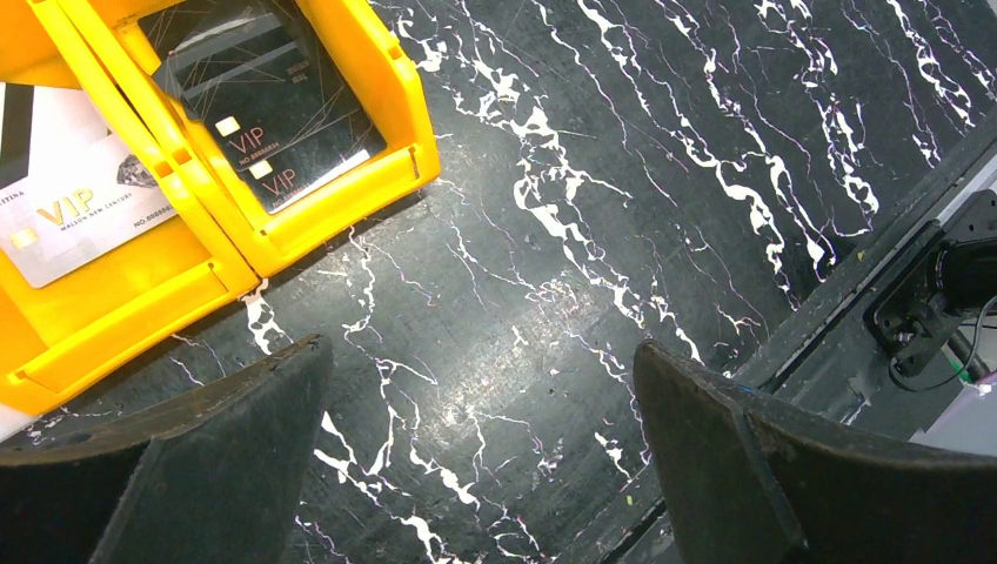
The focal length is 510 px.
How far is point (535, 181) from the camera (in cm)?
35.5
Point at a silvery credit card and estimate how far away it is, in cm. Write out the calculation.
Position in the image: (88, 205)
Edges: (54, 167), (101, 254)
Apparent span = √((101 − 54)² + (254 − 167)²) = 99 px
True span ≈ 5.3 cm
Depth = focal length × true span / apparent span = 510 × 5.3 / 99 = 27.3 cm
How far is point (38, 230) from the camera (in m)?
0.27
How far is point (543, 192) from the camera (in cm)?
35.6
